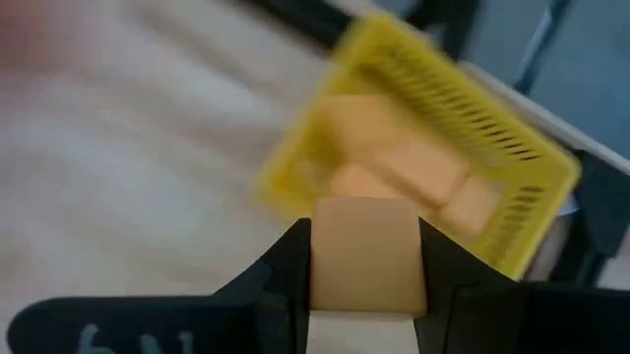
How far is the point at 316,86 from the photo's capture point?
0.219m

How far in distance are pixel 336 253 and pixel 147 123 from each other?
0.571ft

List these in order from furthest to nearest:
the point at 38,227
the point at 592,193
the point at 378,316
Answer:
the point at 592,193, the point at 38,227, the point at 378,316

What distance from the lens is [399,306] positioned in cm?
7.8

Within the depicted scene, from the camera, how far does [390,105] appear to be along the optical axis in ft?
0.653

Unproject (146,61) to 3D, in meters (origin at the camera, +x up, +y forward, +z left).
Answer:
(0.076, 0.202, 0.111)

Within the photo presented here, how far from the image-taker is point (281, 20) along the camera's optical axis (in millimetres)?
214

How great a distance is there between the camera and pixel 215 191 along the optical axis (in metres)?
0.210

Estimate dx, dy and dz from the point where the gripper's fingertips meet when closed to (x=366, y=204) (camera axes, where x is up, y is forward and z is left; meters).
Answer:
(0.012, -0.018, -0.003)

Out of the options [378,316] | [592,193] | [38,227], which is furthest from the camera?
[592,193]

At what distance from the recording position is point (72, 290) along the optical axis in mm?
198

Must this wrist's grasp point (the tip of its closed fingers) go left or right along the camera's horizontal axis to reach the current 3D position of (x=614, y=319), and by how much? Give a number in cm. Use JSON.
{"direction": "right", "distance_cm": 2.2}

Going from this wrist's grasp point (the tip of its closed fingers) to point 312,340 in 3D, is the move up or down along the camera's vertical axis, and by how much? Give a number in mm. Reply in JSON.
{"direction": "down", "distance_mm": 95}

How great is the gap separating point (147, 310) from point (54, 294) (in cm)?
22.5

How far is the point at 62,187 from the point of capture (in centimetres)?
19.6

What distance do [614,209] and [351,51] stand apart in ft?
0.784

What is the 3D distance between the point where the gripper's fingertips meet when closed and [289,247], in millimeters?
33

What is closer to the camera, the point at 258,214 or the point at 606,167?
the point at 258,214

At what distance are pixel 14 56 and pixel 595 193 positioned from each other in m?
0.402

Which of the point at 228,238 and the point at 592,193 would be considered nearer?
the point at 228,238

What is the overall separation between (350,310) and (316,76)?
0.574 ft

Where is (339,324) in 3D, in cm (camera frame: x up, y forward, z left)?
(-10.2, 22.6, -1.4)

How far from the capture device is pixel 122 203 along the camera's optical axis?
0.661 ft

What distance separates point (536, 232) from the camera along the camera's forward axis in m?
0.191

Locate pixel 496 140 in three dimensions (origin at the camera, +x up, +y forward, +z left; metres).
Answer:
(0.025, 0.197, -0.110)

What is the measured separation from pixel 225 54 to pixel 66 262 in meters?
0.166

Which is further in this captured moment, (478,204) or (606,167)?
(606,167)
